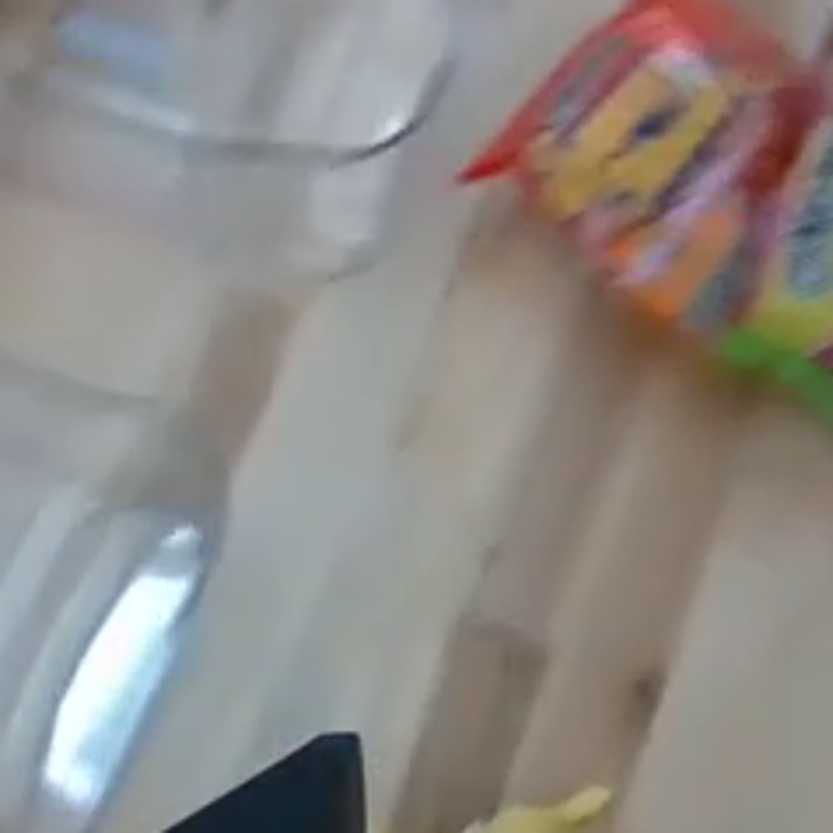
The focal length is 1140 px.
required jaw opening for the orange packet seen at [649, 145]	91 mm
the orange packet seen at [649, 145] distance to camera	419 mm
